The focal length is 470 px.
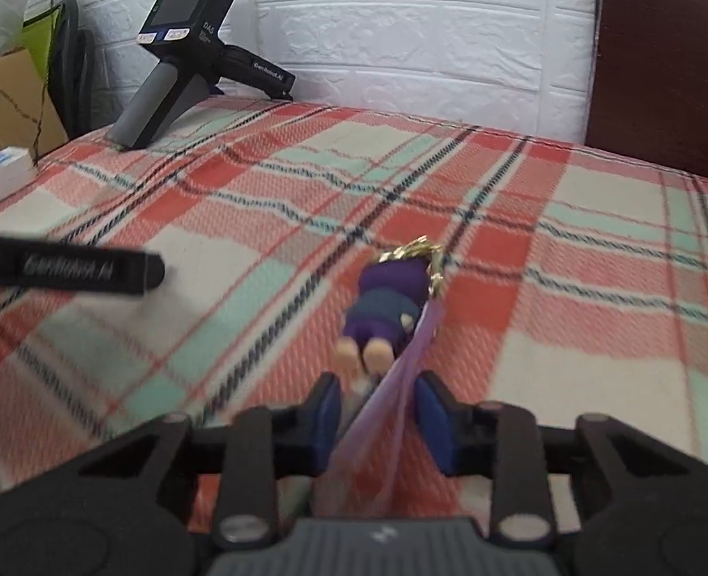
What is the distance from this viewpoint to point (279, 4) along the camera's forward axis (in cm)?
45.0

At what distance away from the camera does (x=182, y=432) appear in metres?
0.084

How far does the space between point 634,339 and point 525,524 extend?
5.67 inches

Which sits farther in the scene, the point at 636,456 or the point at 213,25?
the point at 213,25

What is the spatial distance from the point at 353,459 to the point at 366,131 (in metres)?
0.302

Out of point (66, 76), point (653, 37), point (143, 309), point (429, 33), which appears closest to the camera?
point (143, 309)

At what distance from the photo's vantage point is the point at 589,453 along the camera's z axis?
2.95 inches

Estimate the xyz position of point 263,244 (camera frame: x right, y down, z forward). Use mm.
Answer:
(-46, -22, 240)

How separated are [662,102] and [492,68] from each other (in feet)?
0.521

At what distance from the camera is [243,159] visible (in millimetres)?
333

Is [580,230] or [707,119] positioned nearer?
[580,230]

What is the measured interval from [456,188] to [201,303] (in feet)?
0.557

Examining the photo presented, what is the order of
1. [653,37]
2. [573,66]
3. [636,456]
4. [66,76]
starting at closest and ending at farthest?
1. [636,456]
2. [653,37]
3. [573,66]
4. [66,76]

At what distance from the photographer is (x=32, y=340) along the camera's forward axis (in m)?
0.187

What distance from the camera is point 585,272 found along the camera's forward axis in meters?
0.209

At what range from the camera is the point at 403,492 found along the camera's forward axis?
131 mm

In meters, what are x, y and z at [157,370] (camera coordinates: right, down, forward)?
(-0.078, 0.033, 0.175)

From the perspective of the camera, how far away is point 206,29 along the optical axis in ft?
1.235

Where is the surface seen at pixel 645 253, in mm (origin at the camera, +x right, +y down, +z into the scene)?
(155, -18, 219)

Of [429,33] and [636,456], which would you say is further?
[429,33]

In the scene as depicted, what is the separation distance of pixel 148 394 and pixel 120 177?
0.236 metres

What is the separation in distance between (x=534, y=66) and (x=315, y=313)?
0.324 metres

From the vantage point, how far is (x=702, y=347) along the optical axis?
15.9 centimetres
